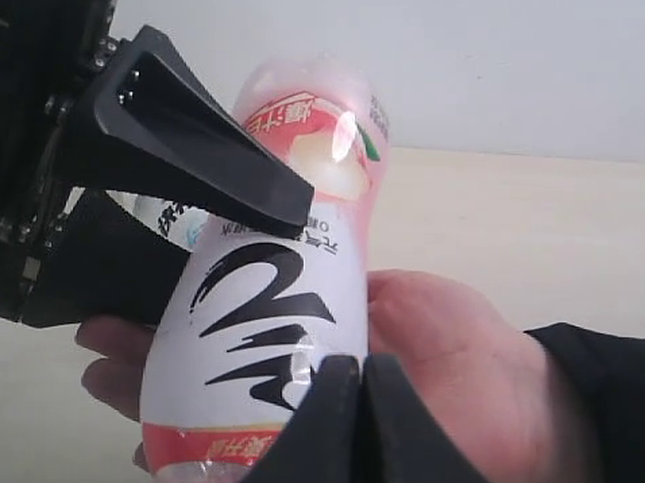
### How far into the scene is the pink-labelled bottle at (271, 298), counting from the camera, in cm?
Approximately 16.3 cm.

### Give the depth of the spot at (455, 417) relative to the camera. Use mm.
202 mm.

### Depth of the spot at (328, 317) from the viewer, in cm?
It's 16.4 cm away.

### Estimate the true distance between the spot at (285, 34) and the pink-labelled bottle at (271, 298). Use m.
Around 0.504 m.

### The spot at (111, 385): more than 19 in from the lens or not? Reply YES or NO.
NO

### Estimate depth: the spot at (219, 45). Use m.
Maybe 0.635 m.

